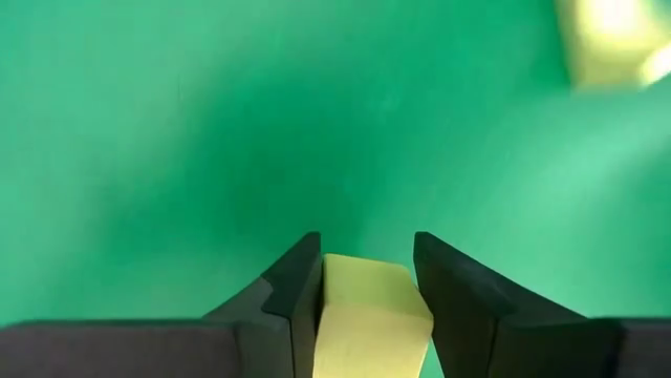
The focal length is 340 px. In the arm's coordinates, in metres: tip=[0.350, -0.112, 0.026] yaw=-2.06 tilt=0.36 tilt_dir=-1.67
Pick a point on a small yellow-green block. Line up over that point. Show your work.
Small yellow-green block: at (362, 316)
Going straight down, the gripper lands at: (369, 251)
Gap right in the image ≈ -0.012 m
Gap up in the image ≈ -0.007 m
Image right, in the arm's axes = (cos(yaw), sin(yaw)) = (cos(-2.06), sin(-2.06)) = (-0.470, -0.883)
Image up, in the arm's axes = (-sin(yaw), cos(yaw)) = (0.883, -0.470)
Move = gap right × image right + gap up × image up = -0.012 × (-0.470, -0.883) + (-0.007) × (0.883, -0.470) = (-0.001, 0.014) m
Target = tip + move = (0.350, -0.112) + (-0.001, 0.014) = (0.349, -0.098) m
Length of the move = √((-0.001)² + 0.014²) = 0.014 m
Lined up before the move (within 0.02 m)? 0.014 < 0.02, so yes
